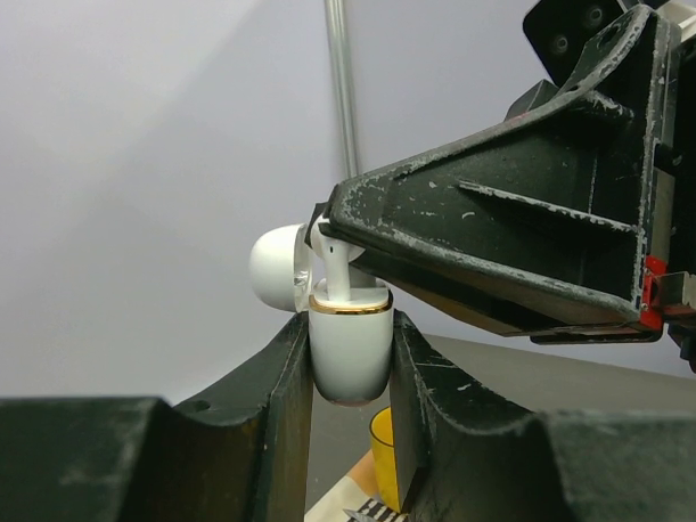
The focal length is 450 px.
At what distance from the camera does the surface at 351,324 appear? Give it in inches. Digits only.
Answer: 4.3
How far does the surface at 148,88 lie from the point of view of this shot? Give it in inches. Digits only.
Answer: 28.5
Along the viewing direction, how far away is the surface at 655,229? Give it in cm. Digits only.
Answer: 12.2
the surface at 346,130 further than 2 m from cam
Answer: no
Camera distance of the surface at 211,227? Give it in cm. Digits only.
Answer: 82.4
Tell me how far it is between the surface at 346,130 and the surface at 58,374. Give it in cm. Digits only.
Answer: 75.1
